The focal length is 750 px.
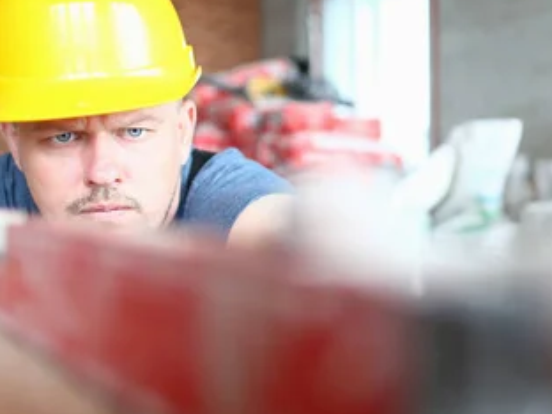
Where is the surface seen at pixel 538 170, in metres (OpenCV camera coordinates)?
(1.05, -0.15, 2.88)

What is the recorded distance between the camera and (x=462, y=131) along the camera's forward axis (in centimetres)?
280

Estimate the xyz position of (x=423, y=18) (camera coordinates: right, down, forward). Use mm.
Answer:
(995, -1269, 4947)

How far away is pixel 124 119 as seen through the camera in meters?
0.97

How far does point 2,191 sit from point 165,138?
0.43 metres

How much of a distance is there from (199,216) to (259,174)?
98mm

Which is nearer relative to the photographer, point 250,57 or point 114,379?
point 114,379

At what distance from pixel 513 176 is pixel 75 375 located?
2.82 m

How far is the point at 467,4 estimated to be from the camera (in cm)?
435

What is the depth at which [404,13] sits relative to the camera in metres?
5.03

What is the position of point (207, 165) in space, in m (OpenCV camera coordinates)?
(-0.10, -0.06, 1.12)

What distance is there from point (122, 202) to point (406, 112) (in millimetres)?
4280

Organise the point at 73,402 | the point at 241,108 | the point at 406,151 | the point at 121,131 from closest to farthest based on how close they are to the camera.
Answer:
the point at 73,402
the point at 121,131
the point at 241,108
the point at 406,151

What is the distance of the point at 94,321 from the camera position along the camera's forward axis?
0.29 metres

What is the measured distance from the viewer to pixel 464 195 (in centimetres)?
266

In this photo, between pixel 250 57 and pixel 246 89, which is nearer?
pixel 246 89

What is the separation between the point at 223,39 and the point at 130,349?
6.03 meters

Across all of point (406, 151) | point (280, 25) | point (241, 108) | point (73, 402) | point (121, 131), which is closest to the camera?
point (73, 402)

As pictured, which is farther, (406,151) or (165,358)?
(406,151)

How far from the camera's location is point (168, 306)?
8.9 inches

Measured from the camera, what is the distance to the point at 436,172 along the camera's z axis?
2.71 meters

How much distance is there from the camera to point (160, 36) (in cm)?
99

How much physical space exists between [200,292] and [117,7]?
2.57ft
